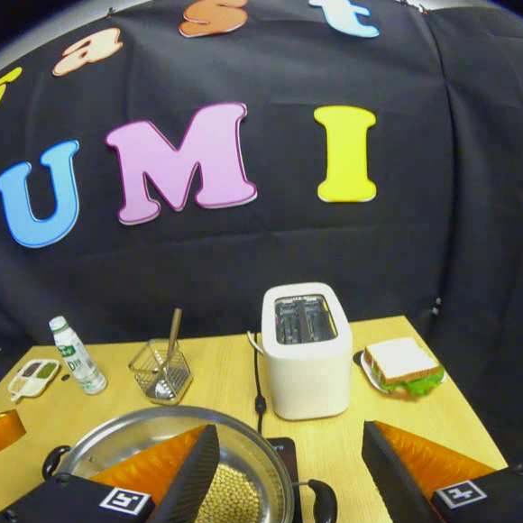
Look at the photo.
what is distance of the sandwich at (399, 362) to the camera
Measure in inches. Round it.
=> 19 inches
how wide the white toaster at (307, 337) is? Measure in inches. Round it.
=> 5 inches
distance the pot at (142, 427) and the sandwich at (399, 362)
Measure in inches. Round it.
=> 17 inches
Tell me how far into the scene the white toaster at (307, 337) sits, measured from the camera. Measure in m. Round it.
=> 0.42 meters
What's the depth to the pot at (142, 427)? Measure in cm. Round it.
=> 31 centimeters
